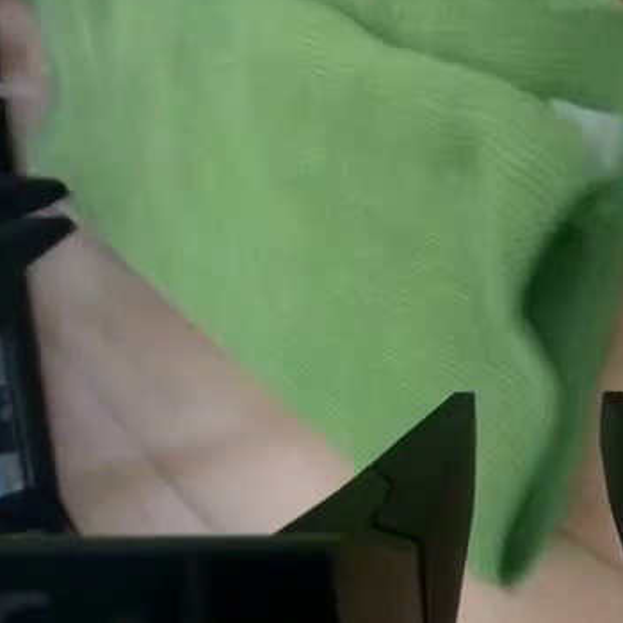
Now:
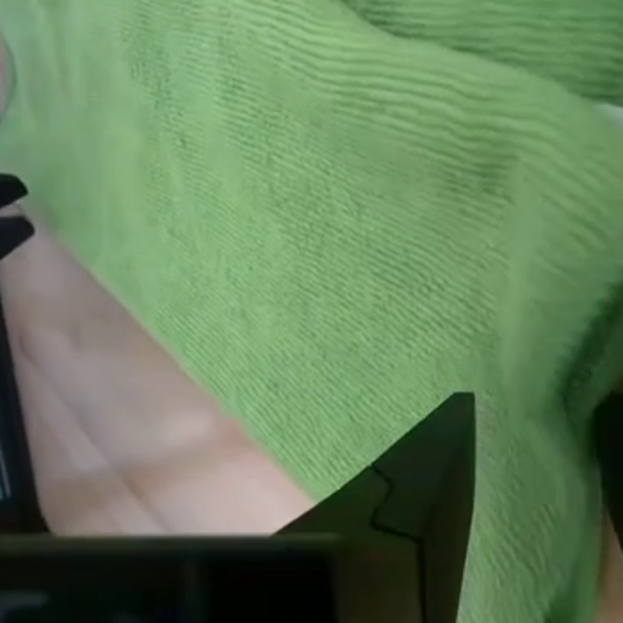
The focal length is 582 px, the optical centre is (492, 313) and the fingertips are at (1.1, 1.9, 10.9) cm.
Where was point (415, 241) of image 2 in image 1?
[408, 215]
